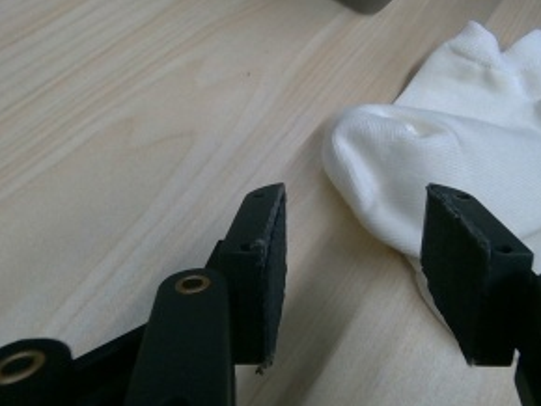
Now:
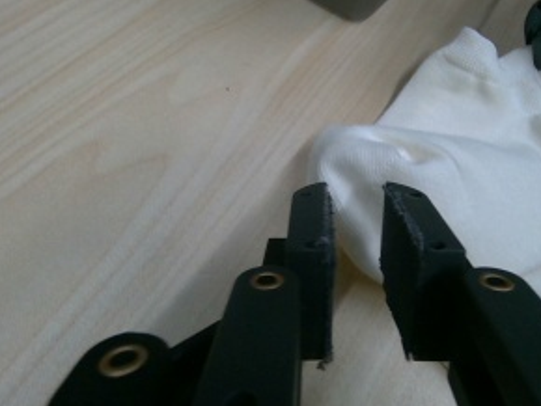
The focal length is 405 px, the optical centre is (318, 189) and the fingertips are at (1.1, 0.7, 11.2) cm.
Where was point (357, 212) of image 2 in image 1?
[367, 182]
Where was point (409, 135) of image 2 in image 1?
[416, 112]
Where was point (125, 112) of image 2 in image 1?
[157, 93]
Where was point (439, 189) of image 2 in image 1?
[441, 159]
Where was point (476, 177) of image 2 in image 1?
[477, 151]
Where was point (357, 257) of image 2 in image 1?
[369, 225]
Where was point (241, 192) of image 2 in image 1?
[261, 165]
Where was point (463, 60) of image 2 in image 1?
[468, 51]
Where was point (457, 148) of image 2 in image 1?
[461, 125]
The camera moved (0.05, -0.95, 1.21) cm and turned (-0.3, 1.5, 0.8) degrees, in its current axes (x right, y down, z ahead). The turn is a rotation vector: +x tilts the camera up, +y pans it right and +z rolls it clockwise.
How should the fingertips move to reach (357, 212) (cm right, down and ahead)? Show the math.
Match in image 1: (367, 182)
Lens distortion: small
Without the rotation = (367, 182) rotated by (0.3, -1.5, -0.8) degrees = (356, 179)
Shift in y = 179 − 212 = -33 px
Pixels from centre = 179 − 189 = -10 px
Depth = (focal length × move down − pixels from centre × move ahead) / shift = (405 × (-0.95) − (-10) × 1.21) / (-33) = (-384.75 − (-12.1)) / (-33) = -372.65 / (-33) = 11.3 cm
Right of the camera = (x − centre x) × depth / focal length = (357 − 318) × 11.3 / 405 = 1.1 cm
Down from the camera = (y − centre y) × depth / focal length = (212 − 189) × 11.3 / 405 = 0.6 cm
Offset = (right, down, depth) − fingertips = (1.1, 0.6, 11.3) − (1.1, 0.7, 11.2) = (0.0, -0.1, 0.1) cm
Between the fingers? yes
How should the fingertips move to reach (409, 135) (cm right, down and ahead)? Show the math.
Match in image 1: (416, 112)
Lens distortion: small
Without the rotation = (416, 112) rotated by (0.3, -1.5, -0.8) degrees = (404, 109)
Shift in y = 109 − 135 = -26 px
Pixels from centre = 109 − 189 = -80 px
Depth = (focal length × move down − pixels from centre × move ahead) / shift = (405 × (-0.95) − (-80) × 1.21) / (-26) = (-384.75 − (-96.8)) / (-26) = -287.95 / (-26) = 11.1 cm
Right of the camera = (x − centre x) × depth / focal length = (409 − 318) × 11.1 / 405 = 2.5 cm
Down from the camera = (y − centre y) × depth / focal length = (135 − 189) × 11.1 / 405 = -1.5 cm
Offset = (right, down, depth) − fingertips = (2.5, -1.5, 11.1) − (1.1, 0.7, 11.2) = (1.4, -2.2, -0.1) cm
Between the fingers? no
